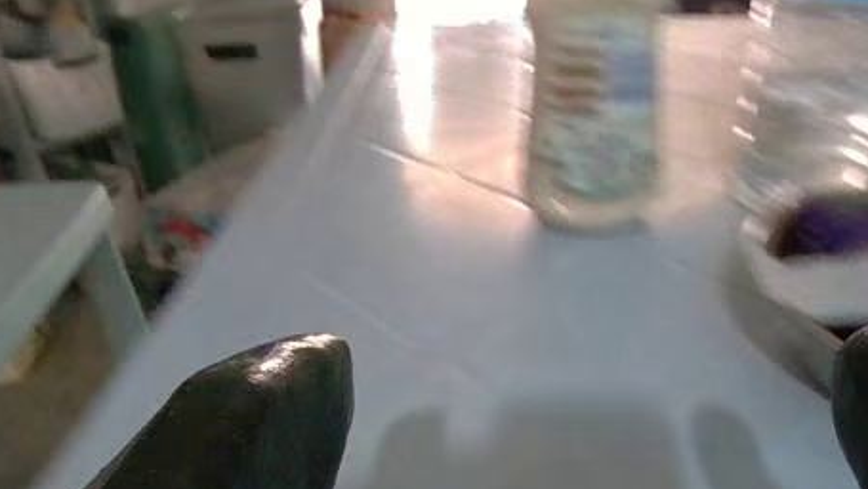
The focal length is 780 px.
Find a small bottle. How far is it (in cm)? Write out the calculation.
Pixel: (596, 86)
Opposite edges: (533, 71), (659, 73)
Span in pixels = sqrt((659 - 533)^2 + (73 - 71)^2) = 126 px
Real span ≈ 4.9 cm
Depth = focal length * real span / span in pixels = 780 * 4.9 / 126 = 30.3 cm
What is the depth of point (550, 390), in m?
0.231
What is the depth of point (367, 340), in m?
0.254
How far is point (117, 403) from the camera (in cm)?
22.6
